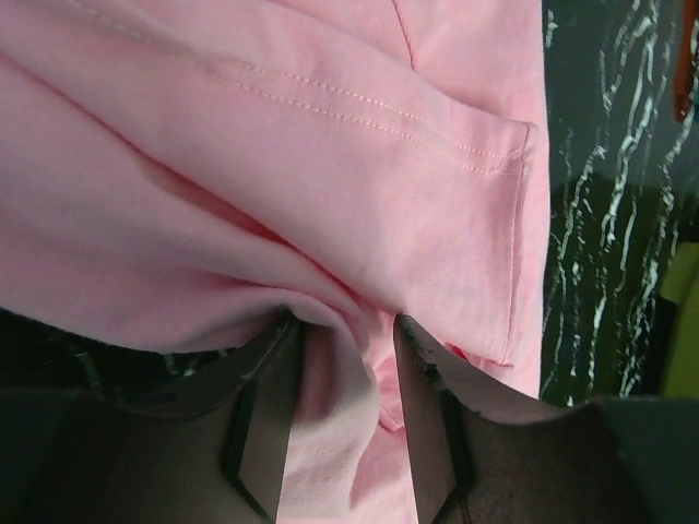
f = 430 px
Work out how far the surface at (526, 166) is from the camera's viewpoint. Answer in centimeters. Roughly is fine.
18 centimeters

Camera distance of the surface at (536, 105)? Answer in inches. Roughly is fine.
7 inches

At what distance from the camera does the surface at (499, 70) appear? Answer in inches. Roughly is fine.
7 inches

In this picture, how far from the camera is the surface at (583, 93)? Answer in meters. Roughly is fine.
0.25 meters

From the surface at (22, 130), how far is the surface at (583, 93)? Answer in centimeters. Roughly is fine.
27 centimeters

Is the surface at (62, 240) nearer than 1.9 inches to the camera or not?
No

